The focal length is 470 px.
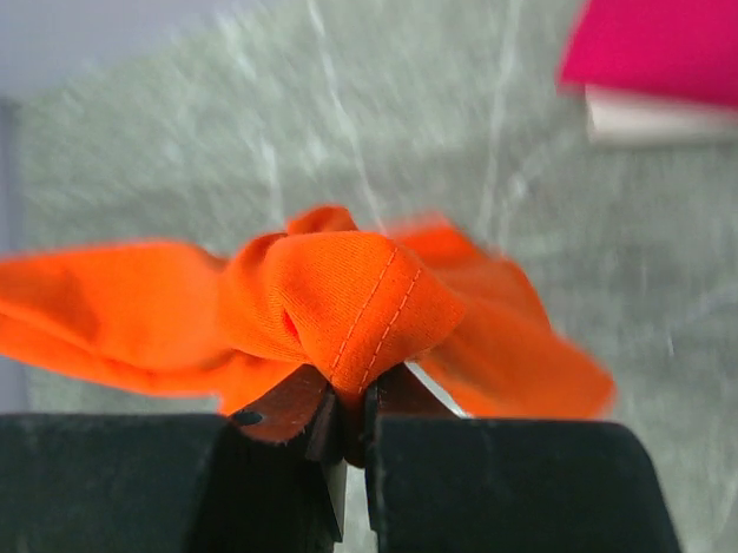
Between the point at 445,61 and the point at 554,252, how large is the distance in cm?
21.7

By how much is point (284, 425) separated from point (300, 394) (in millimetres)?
17

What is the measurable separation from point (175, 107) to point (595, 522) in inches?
26.34

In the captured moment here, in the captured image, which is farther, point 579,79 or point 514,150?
point 514,150

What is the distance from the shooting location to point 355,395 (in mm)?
103

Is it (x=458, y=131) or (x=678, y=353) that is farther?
(x=458, y=131)

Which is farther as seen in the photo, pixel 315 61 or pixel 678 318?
pixel 315 61

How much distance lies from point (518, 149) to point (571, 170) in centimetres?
5.2

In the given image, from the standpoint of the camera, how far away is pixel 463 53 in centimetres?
44.9

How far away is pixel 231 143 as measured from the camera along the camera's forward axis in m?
0.561

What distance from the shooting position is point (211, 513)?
34 mm

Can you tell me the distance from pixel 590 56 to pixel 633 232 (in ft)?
0.492

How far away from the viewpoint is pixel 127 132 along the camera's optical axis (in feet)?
2.074

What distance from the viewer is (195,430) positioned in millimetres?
34

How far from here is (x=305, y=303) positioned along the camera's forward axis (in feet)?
0.363

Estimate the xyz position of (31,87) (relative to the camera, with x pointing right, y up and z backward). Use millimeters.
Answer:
(-518, 289, -711)

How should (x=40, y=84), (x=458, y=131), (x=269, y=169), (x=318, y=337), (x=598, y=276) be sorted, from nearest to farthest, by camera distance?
(x=318, y=337) < (x=598, y=276) < (x=458, y=131) < (x=269, y=169) < (x=40, y=84)

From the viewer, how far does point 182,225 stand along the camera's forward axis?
59.2cm

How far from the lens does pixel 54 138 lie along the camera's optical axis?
2.273 feet

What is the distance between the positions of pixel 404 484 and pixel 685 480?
457mm

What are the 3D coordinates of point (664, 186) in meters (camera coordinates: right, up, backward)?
(0.248, 0.075, -0.381)

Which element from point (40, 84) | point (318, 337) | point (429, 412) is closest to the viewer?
point (429, 412)

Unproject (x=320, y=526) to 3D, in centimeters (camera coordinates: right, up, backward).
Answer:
(-0.7, -3.6, -6.7)
